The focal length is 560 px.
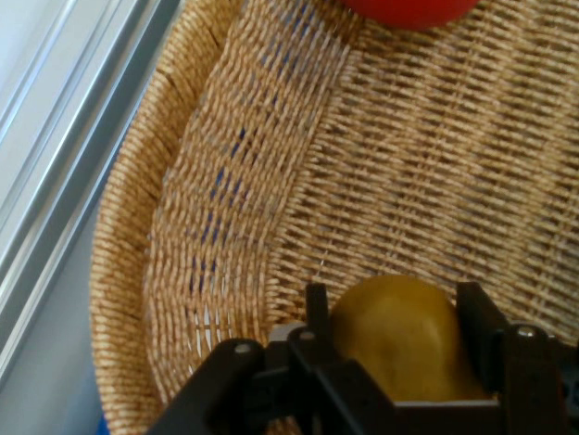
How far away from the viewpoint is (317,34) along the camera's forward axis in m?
0.26

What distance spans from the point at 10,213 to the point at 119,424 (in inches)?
8.01

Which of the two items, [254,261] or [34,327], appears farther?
[34,327]

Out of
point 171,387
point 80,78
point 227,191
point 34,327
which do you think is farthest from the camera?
point 34,327

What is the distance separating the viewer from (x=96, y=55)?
334 millimetres

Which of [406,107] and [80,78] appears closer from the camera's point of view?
[406,107]

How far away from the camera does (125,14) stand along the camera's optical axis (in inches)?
13.19

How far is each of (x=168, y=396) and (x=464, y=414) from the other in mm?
130

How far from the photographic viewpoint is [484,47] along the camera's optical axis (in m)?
0.25

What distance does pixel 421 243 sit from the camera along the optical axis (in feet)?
0.79

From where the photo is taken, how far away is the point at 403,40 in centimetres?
26.0

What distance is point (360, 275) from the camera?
0.796 feet

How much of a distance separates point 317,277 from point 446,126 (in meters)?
0.09

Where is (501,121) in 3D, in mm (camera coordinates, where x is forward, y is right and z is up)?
(244, 92, 42)

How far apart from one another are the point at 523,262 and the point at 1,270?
29.4 cm

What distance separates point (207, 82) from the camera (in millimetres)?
231

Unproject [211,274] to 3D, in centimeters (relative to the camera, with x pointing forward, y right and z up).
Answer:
(24.5, -3.4, -2.5)
